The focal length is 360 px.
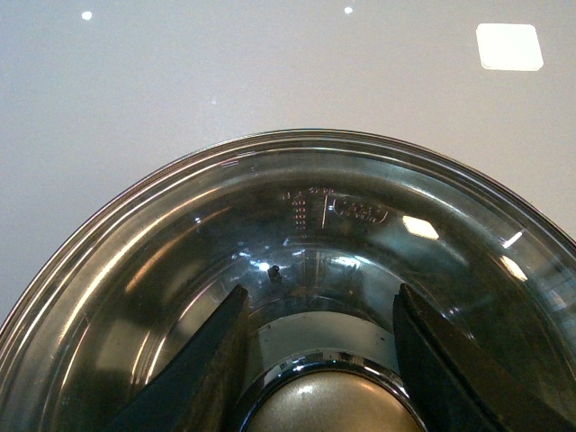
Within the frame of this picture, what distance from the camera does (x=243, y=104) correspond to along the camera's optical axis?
1.165 feet

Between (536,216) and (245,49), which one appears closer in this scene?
(536,216)

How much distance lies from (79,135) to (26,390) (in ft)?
0.932

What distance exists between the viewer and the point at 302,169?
0.166 m

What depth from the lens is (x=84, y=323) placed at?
14.4cm

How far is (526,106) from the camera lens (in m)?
0.340

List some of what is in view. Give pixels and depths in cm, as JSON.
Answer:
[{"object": "lid knob", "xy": [328, 406], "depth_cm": 7.6}]

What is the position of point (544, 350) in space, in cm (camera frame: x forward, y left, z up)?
(14.1, -10.2, -5.1)

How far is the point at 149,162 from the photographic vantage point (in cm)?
33.1

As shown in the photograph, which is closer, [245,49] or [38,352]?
[38,352]

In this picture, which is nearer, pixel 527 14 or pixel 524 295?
pixel 524 295

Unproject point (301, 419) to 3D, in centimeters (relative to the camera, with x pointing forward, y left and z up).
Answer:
(7.5, -0.3, -4.1)

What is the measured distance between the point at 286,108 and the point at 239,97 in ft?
0.163

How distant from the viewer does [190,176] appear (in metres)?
0.159

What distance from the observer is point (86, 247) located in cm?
14.3

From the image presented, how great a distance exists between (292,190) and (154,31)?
13.62 inches

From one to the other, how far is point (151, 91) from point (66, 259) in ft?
0.909

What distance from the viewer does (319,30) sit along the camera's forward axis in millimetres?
394
